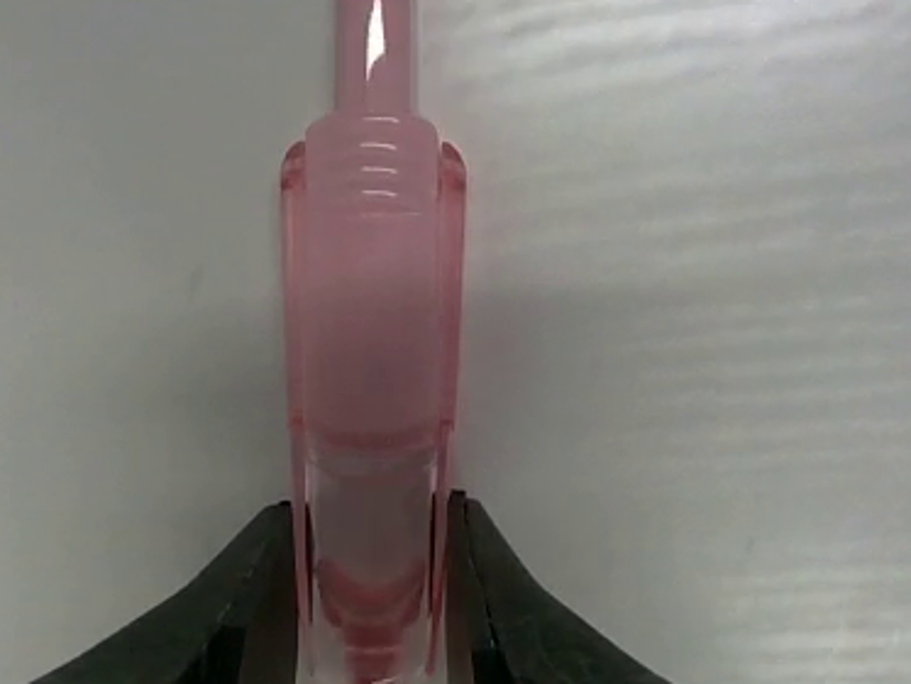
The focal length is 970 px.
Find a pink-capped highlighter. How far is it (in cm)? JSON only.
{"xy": [372, 179], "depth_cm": 13.9}
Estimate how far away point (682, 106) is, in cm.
14.3
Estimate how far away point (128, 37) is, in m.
0.149
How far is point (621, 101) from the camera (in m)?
0.143
